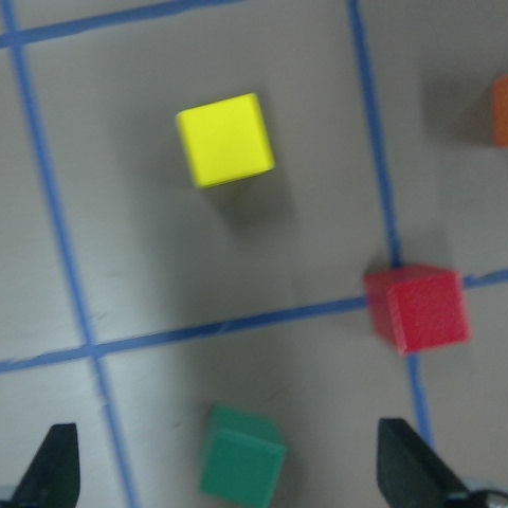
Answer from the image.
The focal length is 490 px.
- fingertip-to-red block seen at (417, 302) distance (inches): 9
